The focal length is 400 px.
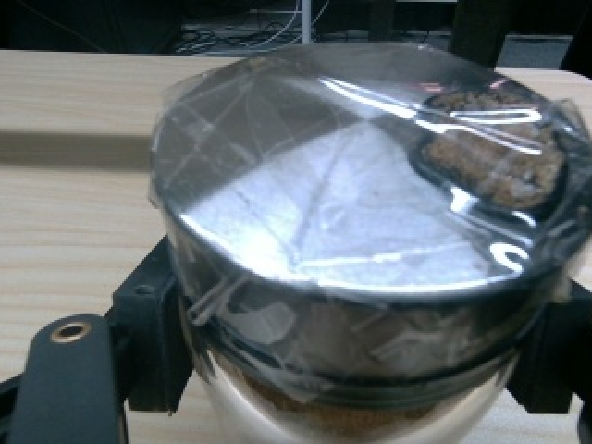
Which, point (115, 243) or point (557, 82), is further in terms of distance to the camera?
point (557, 82)

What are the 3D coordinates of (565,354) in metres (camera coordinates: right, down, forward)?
(0.049, 0.024, 0.072)

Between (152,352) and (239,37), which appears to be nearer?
(152,352)

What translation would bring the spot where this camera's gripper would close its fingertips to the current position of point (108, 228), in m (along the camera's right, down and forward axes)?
(-0.102, -0.003, 0.086)

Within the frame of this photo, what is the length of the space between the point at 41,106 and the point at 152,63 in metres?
0.096

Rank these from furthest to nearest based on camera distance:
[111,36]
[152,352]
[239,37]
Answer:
[239,37] > [111,36] > [152,352]

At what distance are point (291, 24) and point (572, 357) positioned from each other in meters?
2.414

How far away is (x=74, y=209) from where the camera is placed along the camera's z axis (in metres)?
0.208

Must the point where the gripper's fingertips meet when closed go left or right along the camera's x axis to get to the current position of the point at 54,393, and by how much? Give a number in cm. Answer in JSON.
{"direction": "left", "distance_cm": 4.1}

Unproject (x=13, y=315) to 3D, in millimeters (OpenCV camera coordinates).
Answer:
(-113, 38, 161)

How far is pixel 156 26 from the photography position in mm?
1955

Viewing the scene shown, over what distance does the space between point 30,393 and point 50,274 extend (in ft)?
0.472

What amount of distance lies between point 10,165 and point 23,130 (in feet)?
0.135

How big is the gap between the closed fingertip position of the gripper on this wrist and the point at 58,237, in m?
0.147

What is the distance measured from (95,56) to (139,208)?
22.5 centimetres

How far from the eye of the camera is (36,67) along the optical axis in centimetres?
33.9

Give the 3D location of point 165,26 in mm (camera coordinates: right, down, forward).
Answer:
(-666, -999, 2049)

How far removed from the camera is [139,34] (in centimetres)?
179.8

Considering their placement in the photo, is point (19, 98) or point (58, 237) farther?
point (19, 98)

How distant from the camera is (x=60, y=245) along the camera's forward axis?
0.190 m

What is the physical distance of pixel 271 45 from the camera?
6.814 ft

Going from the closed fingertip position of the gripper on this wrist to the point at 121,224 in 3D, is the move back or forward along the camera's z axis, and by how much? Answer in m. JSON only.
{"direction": "forward", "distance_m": 0.088}

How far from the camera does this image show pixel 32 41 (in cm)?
161.0

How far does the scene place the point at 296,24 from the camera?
2214mm

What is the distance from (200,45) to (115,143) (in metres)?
2.123

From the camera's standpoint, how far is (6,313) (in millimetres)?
162

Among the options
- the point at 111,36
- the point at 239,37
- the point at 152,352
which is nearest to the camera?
the point at 152,352
